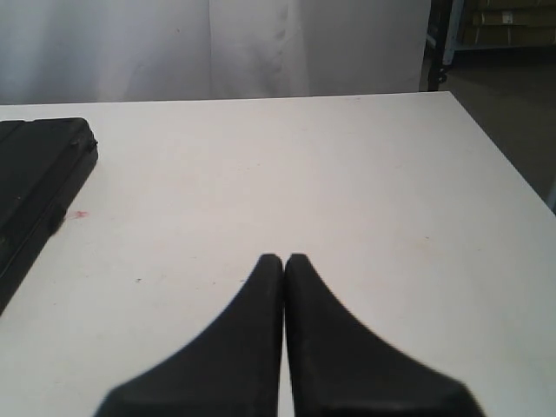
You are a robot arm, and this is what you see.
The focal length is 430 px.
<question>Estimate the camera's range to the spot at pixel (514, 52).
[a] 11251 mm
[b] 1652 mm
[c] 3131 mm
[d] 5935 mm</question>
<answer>[c] 3131 mm</answer>
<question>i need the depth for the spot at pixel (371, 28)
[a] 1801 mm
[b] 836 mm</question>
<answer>[b] 836 mm</answer>
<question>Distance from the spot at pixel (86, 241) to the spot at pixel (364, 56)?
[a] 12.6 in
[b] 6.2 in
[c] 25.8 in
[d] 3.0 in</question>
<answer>[c] 25.8 in</answer>
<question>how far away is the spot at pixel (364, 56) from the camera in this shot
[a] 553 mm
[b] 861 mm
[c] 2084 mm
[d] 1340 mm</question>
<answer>[b] 861 mm</answer>
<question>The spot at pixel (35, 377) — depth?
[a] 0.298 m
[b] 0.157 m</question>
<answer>[a] 0.298 m</answer>
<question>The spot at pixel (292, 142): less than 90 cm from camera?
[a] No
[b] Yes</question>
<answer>[b] Yes</answer>
